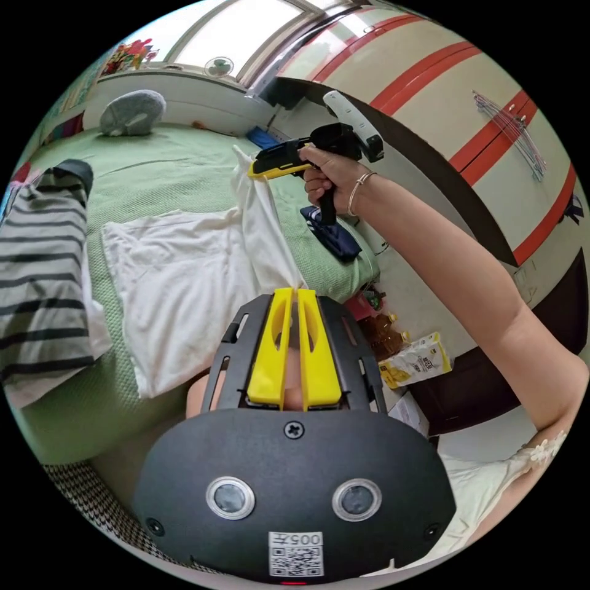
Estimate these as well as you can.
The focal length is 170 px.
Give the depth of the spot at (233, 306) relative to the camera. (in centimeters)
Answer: Roughly 33.6 centimeters.
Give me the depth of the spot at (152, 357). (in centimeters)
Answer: Roughly 21.2 centimeters.
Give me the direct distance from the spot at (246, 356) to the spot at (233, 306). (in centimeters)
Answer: Roughly 28.3 centimeters.
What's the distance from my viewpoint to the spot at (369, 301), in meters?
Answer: Roughly 1.114 meters.
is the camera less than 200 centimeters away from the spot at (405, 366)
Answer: Yes.
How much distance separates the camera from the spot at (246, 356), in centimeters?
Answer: Roughly 7.4 centimeters.
